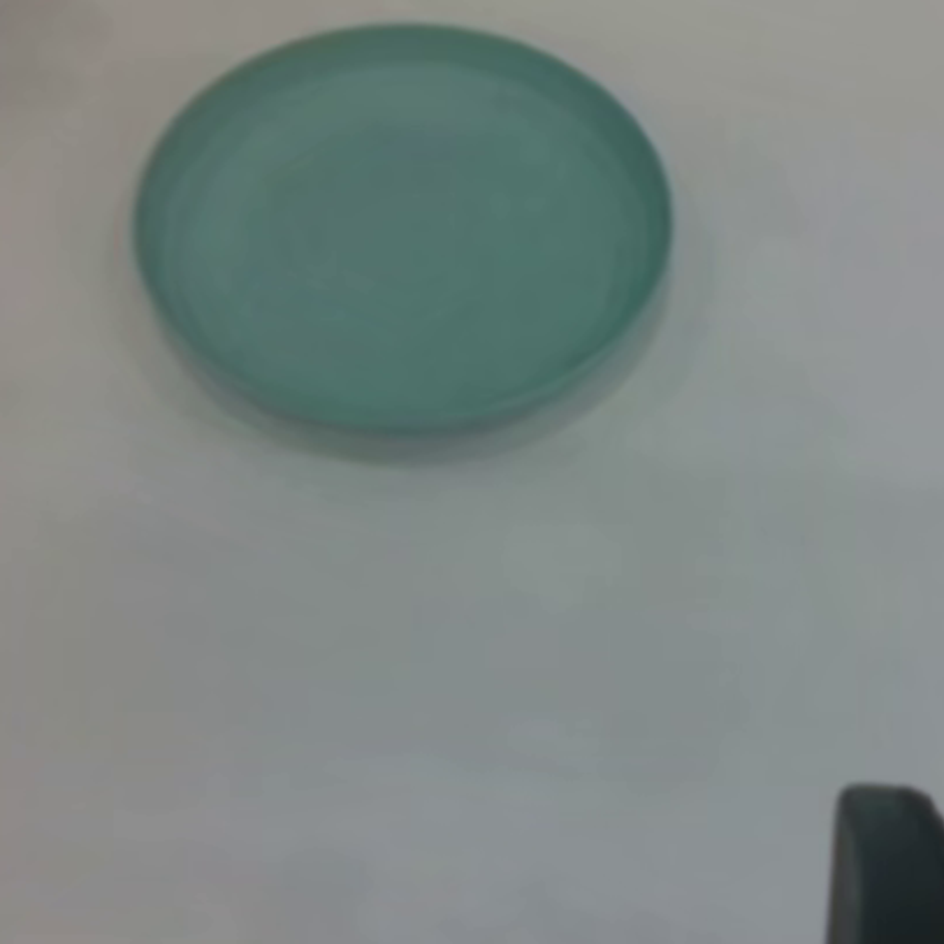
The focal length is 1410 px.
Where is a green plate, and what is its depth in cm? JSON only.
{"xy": [404, 221], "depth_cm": 55.9}
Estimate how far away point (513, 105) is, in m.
0.59
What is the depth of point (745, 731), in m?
0.46
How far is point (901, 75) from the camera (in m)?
0.62
